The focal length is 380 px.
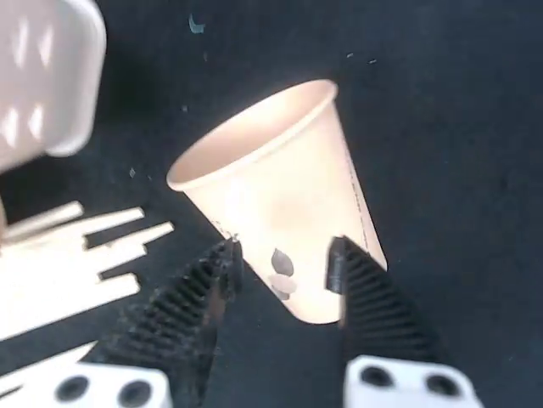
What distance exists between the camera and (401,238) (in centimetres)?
20.6

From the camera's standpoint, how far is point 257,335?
221 millimetres

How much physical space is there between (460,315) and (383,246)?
0.065 metres

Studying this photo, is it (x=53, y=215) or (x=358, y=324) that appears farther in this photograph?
(x=53, y=215)

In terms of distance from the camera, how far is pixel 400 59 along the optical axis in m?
0.177

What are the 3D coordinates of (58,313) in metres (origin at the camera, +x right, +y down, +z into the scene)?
(-0.123, 0.060, 0.211)

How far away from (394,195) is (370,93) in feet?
0.173

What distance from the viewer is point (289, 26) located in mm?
171

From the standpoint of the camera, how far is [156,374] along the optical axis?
78 millimetres

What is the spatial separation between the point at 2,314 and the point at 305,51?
0.212 metres

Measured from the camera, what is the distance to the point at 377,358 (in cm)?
8.2

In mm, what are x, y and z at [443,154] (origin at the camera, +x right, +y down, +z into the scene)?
(81, -25, 192)

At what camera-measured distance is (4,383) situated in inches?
8.83

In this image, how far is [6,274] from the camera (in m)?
0.203

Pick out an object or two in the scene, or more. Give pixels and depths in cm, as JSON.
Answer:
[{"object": "basket", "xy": [42, 76], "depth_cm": 14.1}]

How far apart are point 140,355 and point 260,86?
13.1 cm
